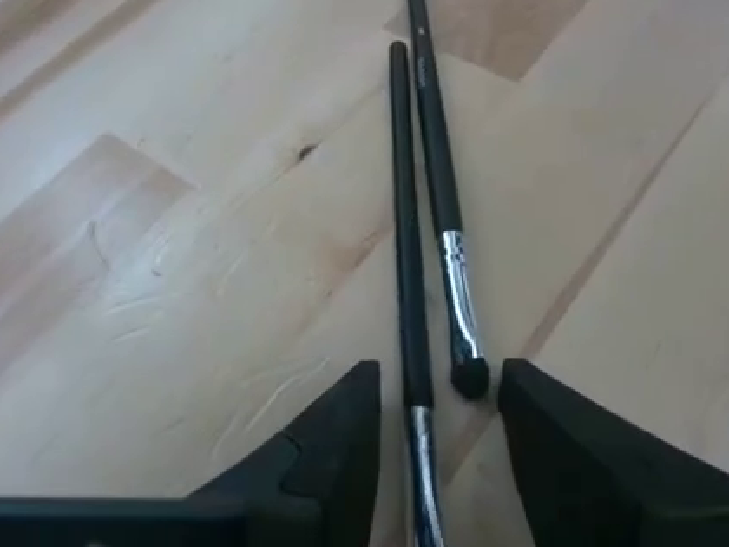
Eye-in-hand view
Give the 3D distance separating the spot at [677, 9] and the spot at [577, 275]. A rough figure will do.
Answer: 8 cm
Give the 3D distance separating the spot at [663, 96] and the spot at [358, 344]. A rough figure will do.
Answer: 9 cm
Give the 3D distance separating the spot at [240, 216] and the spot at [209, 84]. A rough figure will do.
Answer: 5 cm
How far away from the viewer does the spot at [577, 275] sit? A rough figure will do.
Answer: 10 cm
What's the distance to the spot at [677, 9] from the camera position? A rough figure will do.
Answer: 14 cm
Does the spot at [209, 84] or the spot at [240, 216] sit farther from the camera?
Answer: the spot at [209, 84]
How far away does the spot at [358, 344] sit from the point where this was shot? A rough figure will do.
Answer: 10 cm
